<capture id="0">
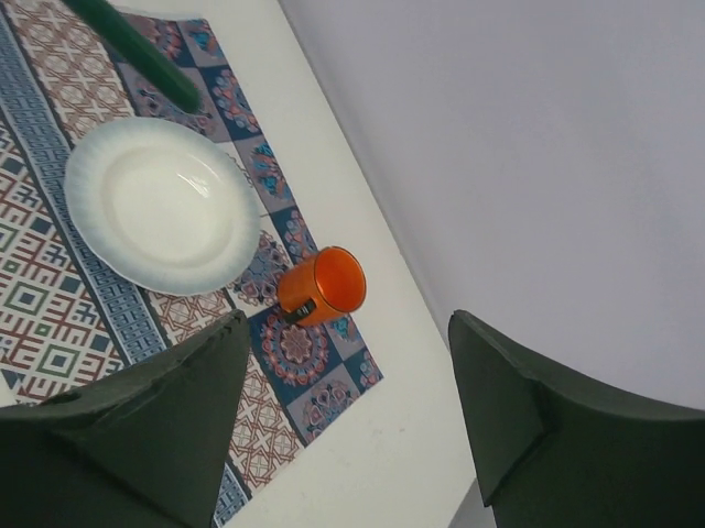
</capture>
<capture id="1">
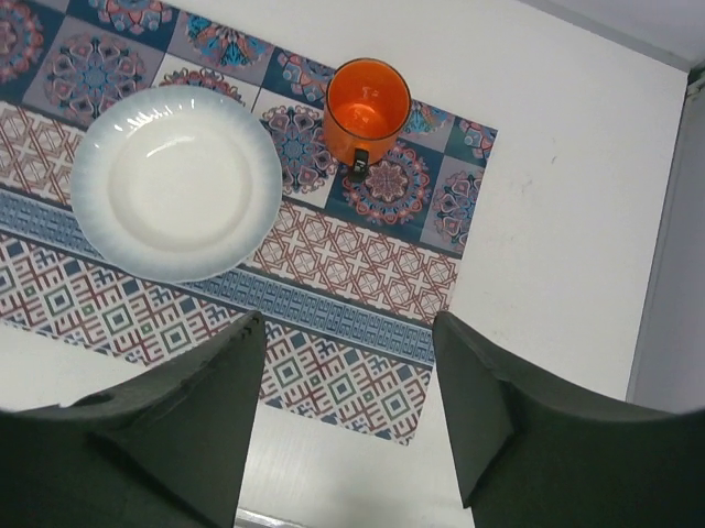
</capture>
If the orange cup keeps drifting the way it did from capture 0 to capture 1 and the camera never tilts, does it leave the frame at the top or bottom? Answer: Top.
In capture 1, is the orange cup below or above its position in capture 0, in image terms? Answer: Above.
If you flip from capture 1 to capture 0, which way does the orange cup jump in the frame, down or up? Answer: Down.
